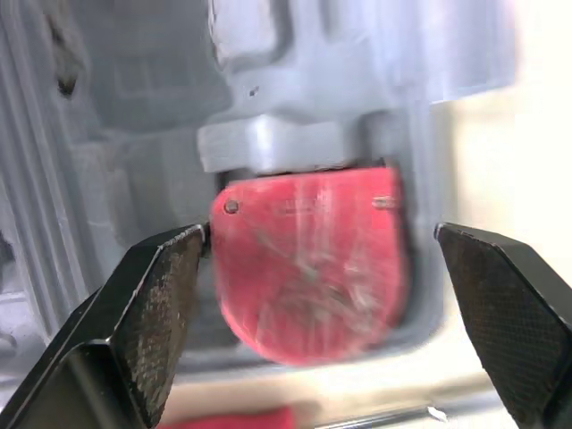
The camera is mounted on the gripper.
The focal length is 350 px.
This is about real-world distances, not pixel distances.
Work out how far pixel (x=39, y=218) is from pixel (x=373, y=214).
10.1 cm
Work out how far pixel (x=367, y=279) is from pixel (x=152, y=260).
6.0 cm
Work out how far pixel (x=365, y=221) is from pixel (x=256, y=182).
3.3 cm
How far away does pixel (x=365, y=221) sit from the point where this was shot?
10.0 cm
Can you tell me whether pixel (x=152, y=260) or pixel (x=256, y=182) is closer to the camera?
pixel (x=152, y=260)
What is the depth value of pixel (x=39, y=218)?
10.7 cm
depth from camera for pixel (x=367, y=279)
10.1 cm
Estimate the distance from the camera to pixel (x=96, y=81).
10.9 cm
